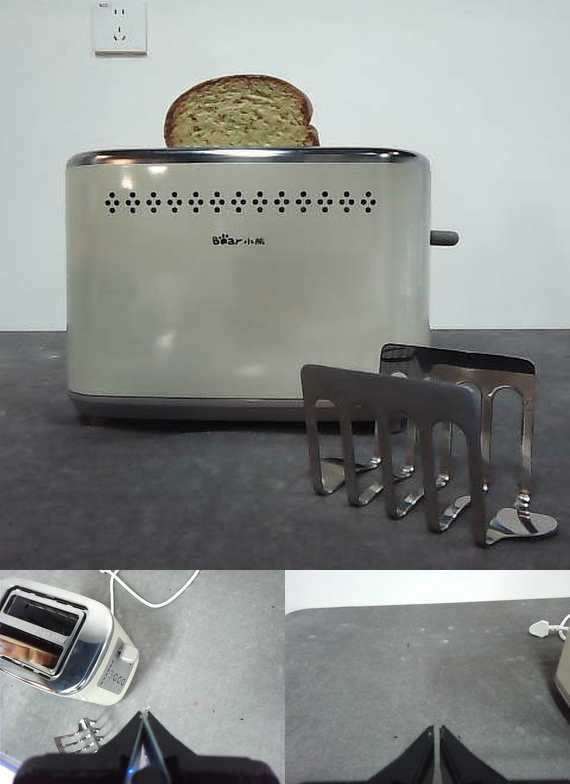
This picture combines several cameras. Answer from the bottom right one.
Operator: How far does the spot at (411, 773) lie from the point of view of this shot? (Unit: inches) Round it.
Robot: 3 inches
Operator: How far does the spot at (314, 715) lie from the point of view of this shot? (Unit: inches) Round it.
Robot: 13 inches
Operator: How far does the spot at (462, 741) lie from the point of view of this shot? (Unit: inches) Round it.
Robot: 11 inches
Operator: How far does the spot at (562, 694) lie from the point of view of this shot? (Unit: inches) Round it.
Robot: 12 inches
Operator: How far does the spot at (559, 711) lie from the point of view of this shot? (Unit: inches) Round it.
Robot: 12 inches
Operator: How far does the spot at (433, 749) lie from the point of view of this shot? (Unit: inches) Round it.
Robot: 5 inches
